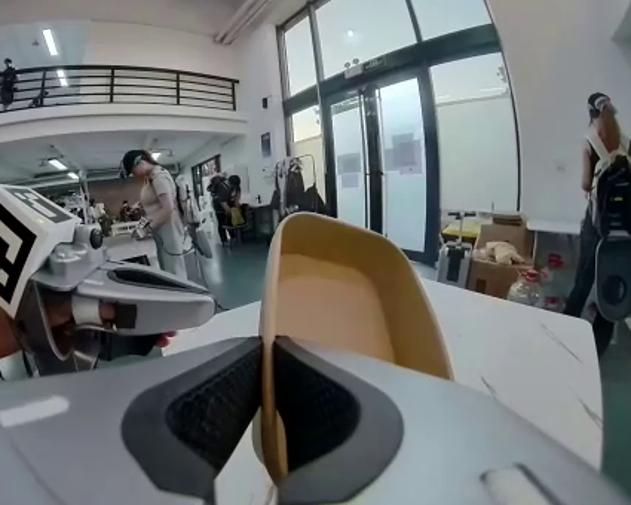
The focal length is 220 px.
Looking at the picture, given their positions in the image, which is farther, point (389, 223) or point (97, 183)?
point (97, 183)

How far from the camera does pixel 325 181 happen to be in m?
3.537

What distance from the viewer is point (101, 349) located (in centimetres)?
14.0

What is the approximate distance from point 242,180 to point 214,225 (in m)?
1.187

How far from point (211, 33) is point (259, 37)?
1301mm

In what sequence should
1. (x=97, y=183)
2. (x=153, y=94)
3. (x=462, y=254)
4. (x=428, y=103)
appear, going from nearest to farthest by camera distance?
(x=462, y=254), (x=428, y=103), (x=153, y=94), (x=97, y=183)

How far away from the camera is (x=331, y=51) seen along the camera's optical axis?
9.475 ft

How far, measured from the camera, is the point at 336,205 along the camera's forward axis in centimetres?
361.5

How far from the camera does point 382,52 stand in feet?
8.012

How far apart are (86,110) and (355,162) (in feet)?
14.642

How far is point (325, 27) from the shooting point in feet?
9.143

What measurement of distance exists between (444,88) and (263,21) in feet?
12.394

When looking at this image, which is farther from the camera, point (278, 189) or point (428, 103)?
point (278, 189)

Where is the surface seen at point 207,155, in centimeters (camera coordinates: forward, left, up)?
(538.3, 295.1, 270.6)

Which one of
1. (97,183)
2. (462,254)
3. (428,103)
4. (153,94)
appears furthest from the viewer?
(97,183)

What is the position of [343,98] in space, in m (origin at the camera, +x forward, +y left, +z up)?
(3.005, -0.508, 2.307)

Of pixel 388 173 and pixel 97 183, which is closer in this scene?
pixel 388 173

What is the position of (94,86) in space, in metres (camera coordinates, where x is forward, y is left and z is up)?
(2.075, 3.694, 2.846)

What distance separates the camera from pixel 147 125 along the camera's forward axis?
9.608ft

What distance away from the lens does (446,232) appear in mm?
2337

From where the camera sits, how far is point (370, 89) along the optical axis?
2.715m

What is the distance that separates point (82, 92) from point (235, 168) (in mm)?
3470

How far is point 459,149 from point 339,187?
1.777 metres
